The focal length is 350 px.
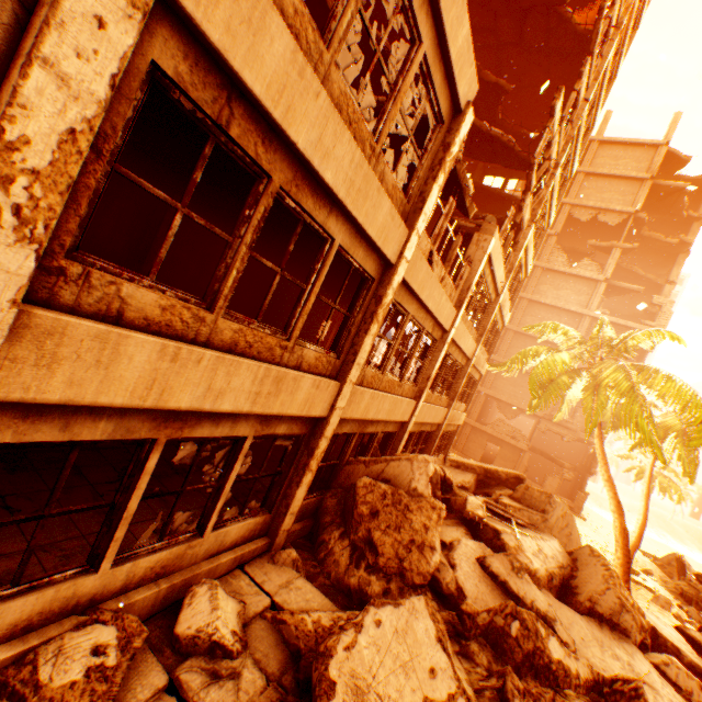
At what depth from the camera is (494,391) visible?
104ft

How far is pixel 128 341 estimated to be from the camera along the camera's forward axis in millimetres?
2973

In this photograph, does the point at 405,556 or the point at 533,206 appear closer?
the point at 405,556

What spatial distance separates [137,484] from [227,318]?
199 centimetres

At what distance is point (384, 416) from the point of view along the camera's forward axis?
348 inches

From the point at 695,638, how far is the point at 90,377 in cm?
1660

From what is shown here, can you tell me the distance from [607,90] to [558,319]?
1655 cm

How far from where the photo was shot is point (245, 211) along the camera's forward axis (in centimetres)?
367

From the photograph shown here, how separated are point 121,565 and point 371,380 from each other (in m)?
5.12

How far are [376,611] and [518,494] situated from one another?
24.9 ft

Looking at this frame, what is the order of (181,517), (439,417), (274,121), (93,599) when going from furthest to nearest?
1. (439,417)
2. (181,517)
3. (93,599)
4. (274,121)

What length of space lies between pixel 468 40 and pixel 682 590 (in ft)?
69.7

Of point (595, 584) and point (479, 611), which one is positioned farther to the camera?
point (595, 584)

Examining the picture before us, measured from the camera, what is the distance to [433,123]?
654cm

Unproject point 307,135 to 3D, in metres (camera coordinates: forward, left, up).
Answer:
(3.71, 0.46, 2.28)

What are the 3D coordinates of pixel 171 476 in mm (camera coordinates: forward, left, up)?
(6863, 3507, -2456)

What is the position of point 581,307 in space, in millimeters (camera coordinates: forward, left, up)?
(29859, -19642, 3686)

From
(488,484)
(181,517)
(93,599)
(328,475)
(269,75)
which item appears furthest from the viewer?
(488,484)

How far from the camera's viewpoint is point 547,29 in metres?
15.6

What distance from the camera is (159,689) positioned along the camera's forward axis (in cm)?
368

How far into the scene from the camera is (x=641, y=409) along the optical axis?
1320 centimetres

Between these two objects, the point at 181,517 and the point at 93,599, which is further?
the point at 181,517

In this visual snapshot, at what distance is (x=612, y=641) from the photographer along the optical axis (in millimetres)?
7207
